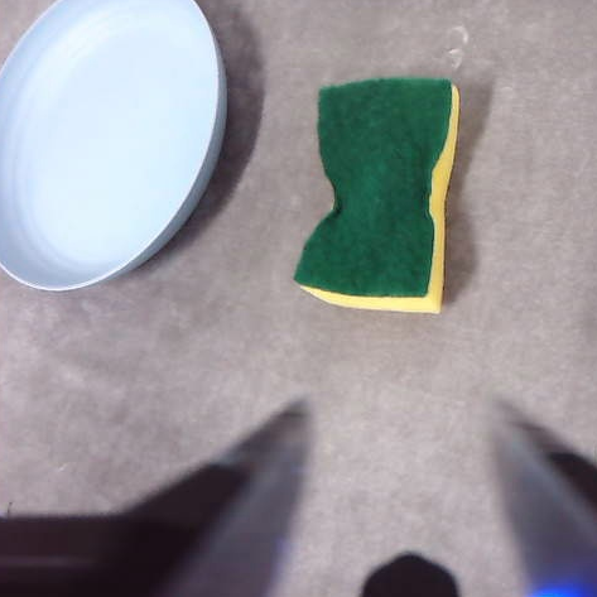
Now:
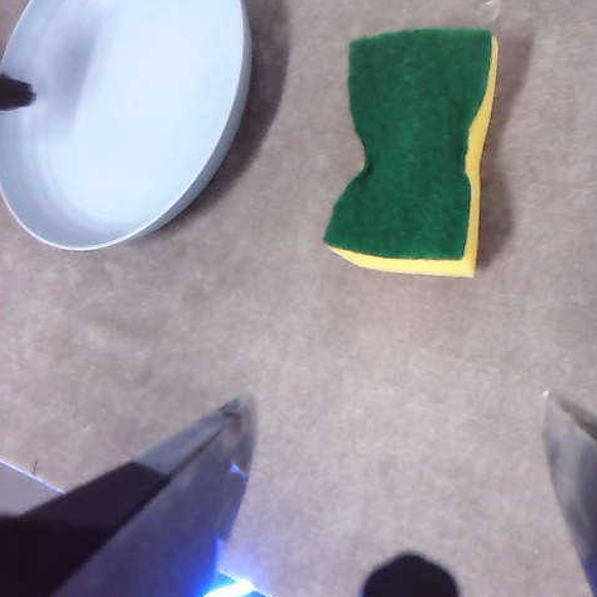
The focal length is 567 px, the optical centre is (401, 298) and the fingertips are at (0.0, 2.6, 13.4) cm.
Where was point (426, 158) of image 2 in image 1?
[392, 199]
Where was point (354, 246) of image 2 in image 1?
[323, 285]
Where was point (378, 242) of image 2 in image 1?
[345, 281]
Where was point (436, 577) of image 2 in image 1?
out of view
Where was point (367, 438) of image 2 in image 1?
[339, 474]
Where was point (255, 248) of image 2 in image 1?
[230, 286]
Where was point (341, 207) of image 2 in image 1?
[311, 247]
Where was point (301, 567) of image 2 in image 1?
out of view
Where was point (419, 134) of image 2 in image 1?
[385, 177]
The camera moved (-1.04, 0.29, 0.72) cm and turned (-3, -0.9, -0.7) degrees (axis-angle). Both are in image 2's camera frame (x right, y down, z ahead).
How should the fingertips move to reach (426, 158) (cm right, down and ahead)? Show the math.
Match in image 1: (392, 199)
Lens distortion: small
Corrected for the turn = (392, 199) rotated by (3, 0.9, 0.7) degrees = (402, 168)
Shift in x = 402 - 426 = -24 px
Pixels from centre = 402 - 401 = 1 px
Depth = (focal length * move right - pixels from centre * move ahead) / shift = (567 * (-1.04) - 1 * 0.72) / (-24) = (-589.68 - 0.72) / (-24) = -590.4 / (-24) = 24.6 cm
Right of the camera = (x - centre x) * depth / focal length = (426 - 401) * 24.6 / 567 = 1.1 cm
Down from the camera = (y - centre y) * depth / focal length = (158 - 298) * 24.6 / 567 = -6.1 cm
From the fingertips = (right, down, depth) - fingertips = (1.1, -6.1, 24.6) - (0.0, 2.6, 13.4) = (1.1, -8.7, 11.2) cm
If I closed now, would that point be between the fingertips? no
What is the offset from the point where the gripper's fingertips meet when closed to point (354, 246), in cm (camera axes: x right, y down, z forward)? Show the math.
Match in image 1: (323, 285)
Lens distortion: small
Corrected for the turn = (323, 285) rotated by (3, 0.9, 0.7) degrees = (332, 254)
Shift in x = 332 - 354 = -22 px
Pixels from centre = 332 - 401 = -69 px
Depth = (focal length * move right - pixels from centre * move ahead) / shift = (567 * (-1.04) - (-69) * 0.72) / (-22) = (-589.68 - (-49.68)) / (-22) = -540 / (-22) = 24.5 cm
Right of the camera = (x - centre x) * depth / focal length = (354 - 401) * 24.5 / 567 = -2.0 cm
Down from the camera = (y - centre y) * depth / focal length = (246 - 298) * 24.5 / 567 = -2.2 cm
From the fingertips = (right, down, depth) - fingertips = (-2.0, -2.2, 24.5) - (0.0, 2.6, 13.4) = (-2.0, -4.8, 11.1) cm
If I closed now, would that point be between the fingertips? no
